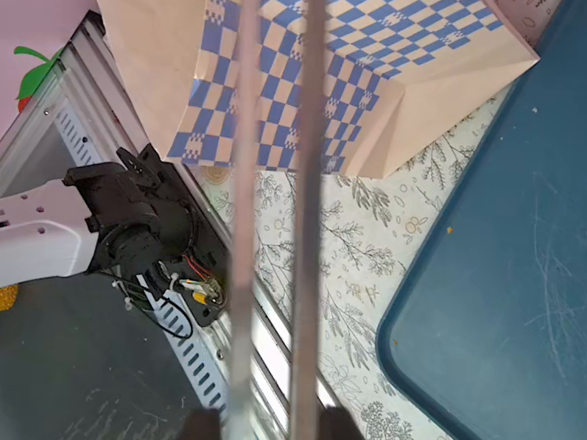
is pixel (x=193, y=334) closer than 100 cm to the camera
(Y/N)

Y

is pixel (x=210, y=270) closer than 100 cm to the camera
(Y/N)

Y

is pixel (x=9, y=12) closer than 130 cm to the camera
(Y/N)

Y

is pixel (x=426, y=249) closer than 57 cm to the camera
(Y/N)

Y

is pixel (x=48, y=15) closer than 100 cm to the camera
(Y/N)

Y

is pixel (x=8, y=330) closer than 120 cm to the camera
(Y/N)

Y

